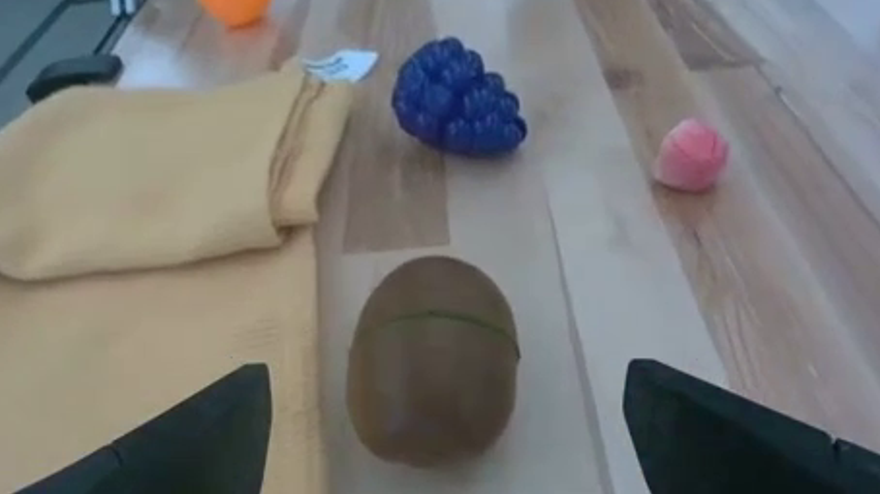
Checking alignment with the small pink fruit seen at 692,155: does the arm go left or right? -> right
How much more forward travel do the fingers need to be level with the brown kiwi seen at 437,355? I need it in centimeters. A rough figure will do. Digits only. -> 6
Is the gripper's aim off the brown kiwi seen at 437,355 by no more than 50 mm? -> Yes
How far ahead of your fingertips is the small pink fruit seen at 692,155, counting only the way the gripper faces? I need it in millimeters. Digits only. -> 159
